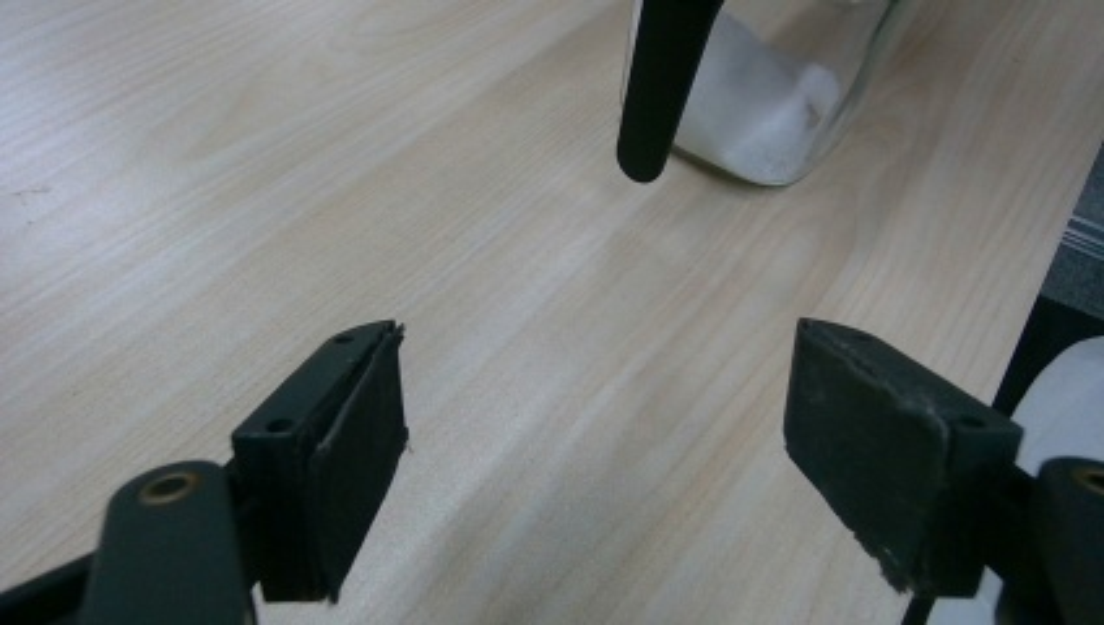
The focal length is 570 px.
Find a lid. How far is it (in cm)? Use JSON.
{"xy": [657, 79], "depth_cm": 13.9}
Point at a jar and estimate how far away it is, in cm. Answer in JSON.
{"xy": [766, 89], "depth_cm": 22.2}
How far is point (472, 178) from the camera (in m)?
0.192
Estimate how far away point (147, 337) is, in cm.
15.6
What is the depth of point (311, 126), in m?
0.207
